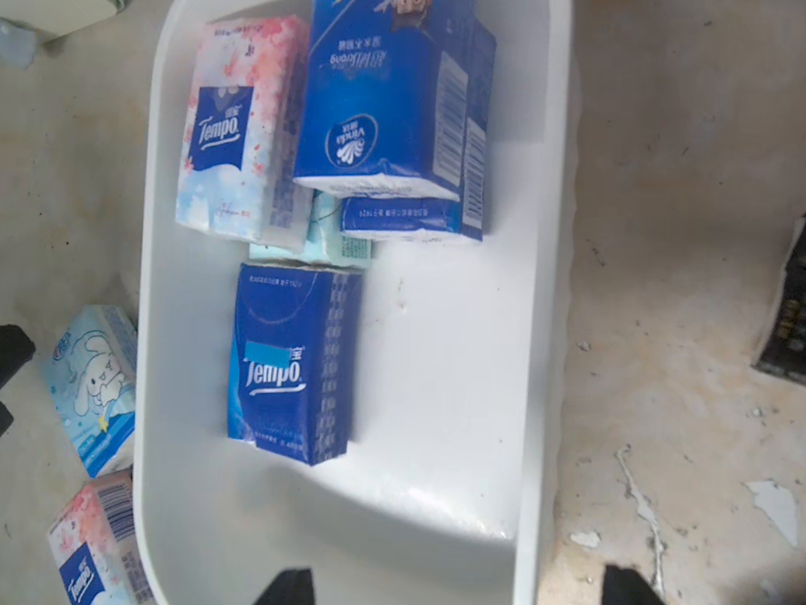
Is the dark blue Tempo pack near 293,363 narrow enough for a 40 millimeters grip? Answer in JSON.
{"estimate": false}
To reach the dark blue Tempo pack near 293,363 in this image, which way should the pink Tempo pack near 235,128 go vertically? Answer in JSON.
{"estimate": "down"}
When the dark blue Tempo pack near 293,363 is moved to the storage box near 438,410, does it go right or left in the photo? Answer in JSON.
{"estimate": "right"}
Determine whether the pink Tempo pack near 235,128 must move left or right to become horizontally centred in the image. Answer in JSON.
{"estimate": "right"}
